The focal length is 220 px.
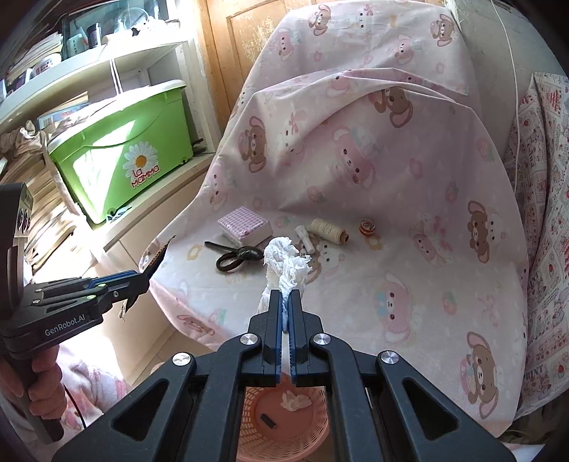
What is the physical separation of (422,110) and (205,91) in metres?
0.618

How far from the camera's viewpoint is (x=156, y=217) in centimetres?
52.9

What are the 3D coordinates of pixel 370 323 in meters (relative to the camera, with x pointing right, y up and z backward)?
(0.086, -0.085, -0.197)

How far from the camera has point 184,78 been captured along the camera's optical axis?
19.62 inches

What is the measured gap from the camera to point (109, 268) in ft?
1.337

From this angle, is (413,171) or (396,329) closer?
(396,329)

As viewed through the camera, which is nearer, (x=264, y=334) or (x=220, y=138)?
(x=264, y=334)

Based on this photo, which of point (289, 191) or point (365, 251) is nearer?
point (365, 251)

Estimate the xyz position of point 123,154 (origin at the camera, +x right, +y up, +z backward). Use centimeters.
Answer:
(-41.5, 21.9, -41.9)

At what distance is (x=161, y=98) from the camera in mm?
444

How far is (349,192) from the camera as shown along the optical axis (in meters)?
0.290

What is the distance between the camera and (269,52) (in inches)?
13.75

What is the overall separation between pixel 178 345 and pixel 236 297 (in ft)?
1.902

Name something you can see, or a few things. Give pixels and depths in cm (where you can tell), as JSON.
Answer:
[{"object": "crumpled white tissue", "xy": [284, 263], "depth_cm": 14.4}, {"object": "dark ring", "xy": [228, 262]}]

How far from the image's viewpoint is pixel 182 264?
12.01 inches

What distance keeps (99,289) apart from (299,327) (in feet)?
0.486

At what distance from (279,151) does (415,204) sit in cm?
21.4

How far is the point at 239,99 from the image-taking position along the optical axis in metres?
0.391
